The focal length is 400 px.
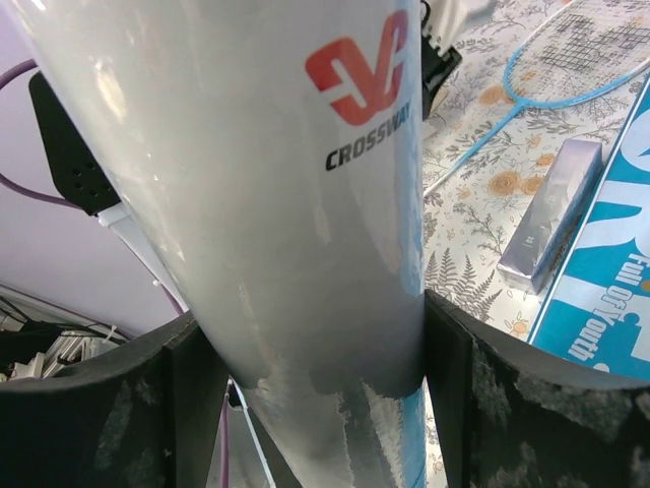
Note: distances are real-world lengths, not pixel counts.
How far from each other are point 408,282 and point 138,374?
5.9 centimetres

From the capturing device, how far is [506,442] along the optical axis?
0.248 feet

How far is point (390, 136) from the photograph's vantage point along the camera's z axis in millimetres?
66

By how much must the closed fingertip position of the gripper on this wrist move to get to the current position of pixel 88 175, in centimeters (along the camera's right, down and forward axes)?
(-22.2, -8.7, 21.8)

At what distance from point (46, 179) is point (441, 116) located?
26.30 inches

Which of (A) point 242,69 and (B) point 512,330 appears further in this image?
(B) point 512,330

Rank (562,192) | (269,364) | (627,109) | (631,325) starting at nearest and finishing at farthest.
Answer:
(269,364) < (631,325) < (562,192) < (627,109)

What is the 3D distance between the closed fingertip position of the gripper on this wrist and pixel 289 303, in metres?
0.073

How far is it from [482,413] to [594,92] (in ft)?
1.825

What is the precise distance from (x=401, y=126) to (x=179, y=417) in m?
0.081

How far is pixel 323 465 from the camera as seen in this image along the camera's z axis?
0.126 meters

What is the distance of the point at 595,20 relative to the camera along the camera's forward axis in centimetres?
55.4

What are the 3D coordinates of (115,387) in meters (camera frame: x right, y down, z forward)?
(-0.036, 0.024, 0.067)

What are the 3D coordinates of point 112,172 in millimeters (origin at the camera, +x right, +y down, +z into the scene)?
(-36, -13, 65)

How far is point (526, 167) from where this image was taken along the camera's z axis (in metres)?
0.505

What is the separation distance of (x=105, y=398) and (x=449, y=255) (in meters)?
0.488

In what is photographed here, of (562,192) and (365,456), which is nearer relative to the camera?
(365,456)

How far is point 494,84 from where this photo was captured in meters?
0.619

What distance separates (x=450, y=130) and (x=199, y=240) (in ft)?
2.074

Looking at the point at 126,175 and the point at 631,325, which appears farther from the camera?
the point at 631,325

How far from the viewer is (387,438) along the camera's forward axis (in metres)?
0.123

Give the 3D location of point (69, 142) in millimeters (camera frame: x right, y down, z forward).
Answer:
(-230, -93, 348)

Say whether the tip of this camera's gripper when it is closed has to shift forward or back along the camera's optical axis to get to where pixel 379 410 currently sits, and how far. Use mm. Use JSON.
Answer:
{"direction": "back", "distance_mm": 39}

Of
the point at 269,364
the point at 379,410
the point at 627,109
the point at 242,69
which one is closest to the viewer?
the point at 242,69

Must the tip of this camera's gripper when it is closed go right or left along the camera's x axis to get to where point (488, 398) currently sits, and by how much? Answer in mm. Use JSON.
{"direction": "right", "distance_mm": 36}

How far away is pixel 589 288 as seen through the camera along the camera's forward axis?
1.227 ft

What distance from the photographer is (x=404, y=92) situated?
65 mm
